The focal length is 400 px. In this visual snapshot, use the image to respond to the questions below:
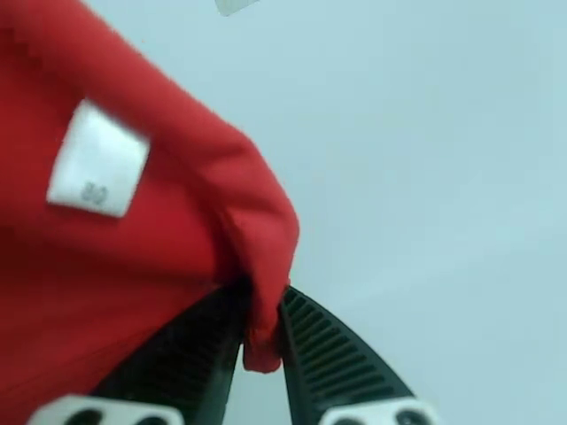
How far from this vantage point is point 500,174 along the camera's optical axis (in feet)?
1.802

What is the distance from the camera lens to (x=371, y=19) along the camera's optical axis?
1.601ft

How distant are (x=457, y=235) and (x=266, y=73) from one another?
0.354 meters

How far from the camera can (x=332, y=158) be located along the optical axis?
1.837 ft

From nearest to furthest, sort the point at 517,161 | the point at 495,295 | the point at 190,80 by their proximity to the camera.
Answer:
the point at 190,80 < the point at 517,161 < the point at 495,295

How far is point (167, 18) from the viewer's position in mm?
448

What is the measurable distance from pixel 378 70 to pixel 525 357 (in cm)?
47.7

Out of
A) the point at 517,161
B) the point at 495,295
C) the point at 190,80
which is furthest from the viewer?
the point at 495,295

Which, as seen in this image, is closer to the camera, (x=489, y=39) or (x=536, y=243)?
(x=489, y=39)

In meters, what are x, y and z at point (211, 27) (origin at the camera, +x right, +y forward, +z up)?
(-0.095, 0.468, 0.217)

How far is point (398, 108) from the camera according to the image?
532mm

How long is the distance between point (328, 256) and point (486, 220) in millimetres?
234

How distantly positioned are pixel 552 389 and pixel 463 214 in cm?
30.1

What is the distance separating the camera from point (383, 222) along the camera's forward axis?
0.598 meters

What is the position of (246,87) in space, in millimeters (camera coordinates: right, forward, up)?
(-57, 500, 157)

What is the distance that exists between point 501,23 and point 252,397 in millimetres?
635

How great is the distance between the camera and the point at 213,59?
480 mm

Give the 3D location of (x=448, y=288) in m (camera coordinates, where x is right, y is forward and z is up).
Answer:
(0.241, 0.616, -0.116)

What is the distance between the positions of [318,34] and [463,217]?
0.322m

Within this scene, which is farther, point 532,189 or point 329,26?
point 532,189

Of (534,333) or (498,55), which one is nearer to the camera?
(498,55)

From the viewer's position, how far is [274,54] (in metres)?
0.492

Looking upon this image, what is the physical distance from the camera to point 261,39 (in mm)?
484
